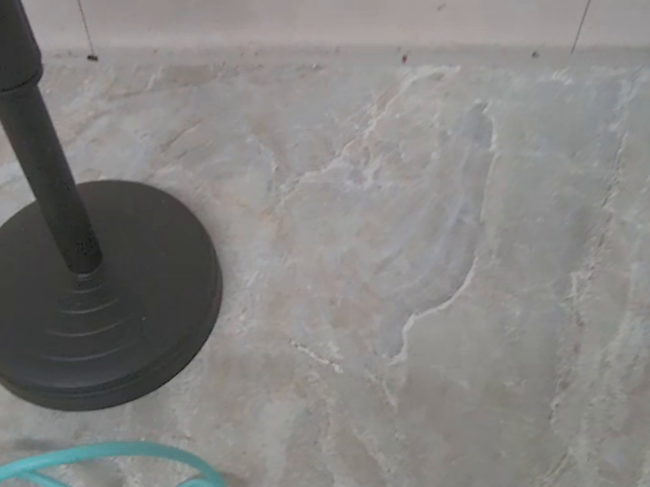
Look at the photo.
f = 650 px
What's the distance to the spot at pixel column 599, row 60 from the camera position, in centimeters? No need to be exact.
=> 43
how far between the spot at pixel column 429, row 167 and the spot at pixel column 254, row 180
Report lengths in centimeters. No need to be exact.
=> 9
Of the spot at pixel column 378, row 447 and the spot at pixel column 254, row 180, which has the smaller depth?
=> spot at pixel column 378, row 447
